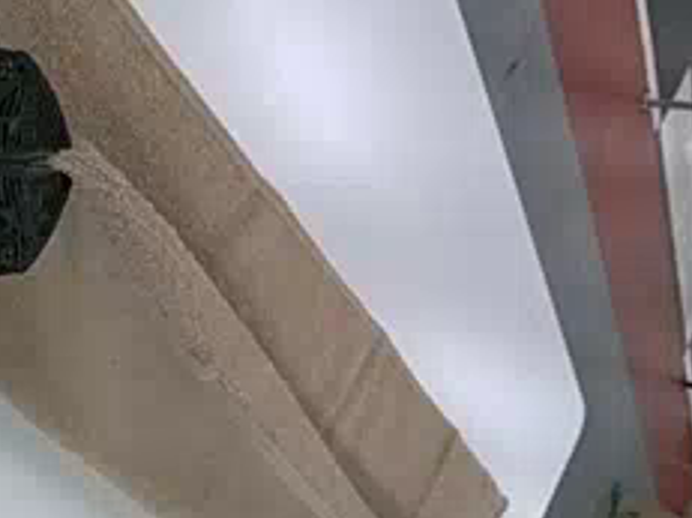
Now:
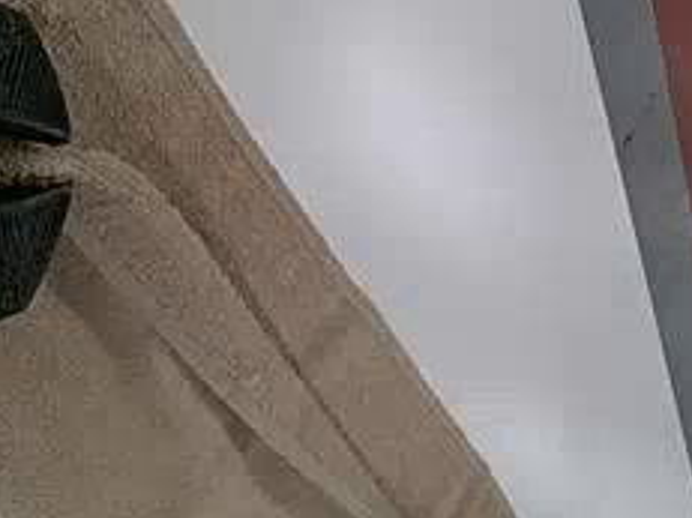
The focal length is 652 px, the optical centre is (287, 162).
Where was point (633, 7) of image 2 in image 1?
out of view
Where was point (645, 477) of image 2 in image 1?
[522, 339]
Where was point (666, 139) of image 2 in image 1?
[545, 66]
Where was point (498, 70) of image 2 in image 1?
out of view
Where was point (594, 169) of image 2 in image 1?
[457, 71]
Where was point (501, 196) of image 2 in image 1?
[378, 95]
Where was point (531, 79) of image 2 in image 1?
out of view
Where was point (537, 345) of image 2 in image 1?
[420, 225]
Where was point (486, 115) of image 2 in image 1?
[359, 24]
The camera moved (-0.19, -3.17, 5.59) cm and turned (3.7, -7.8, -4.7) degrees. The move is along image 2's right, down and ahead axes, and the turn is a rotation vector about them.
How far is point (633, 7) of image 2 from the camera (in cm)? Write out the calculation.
In image 1: out of view, so can't triangulate
Estimated depth: about 202.8 cm
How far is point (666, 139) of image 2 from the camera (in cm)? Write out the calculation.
In image 1: (545, 66)
Lens distortion: small
Corrected for the turn = (545, 66) rotated by (-3.7, 7.8, 4.7) degrees = (658, 130)
Parallax in y = 130 - 139 = -9 px, too small to triangulate
Estimated depth: about 228.1 cm
